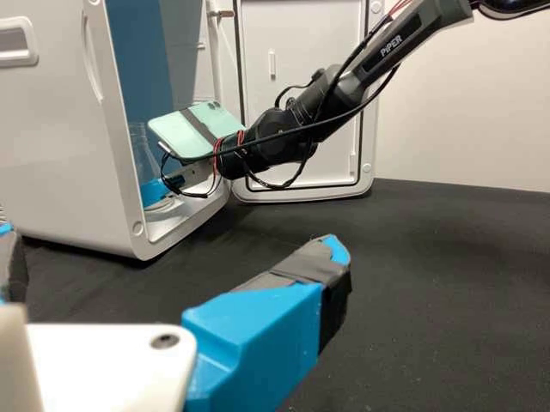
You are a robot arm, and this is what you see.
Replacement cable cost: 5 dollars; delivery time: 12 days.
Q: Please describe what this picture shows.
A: A black robotic arm with a pale green piece near its end reaches toward an open white appliance on a black surface, while a blue and grey gripper finger appears in the foreground.
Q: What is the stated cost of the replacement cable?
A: 5 dollars
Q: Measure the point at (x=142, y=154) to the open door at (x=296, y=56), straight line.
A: 11.9 in
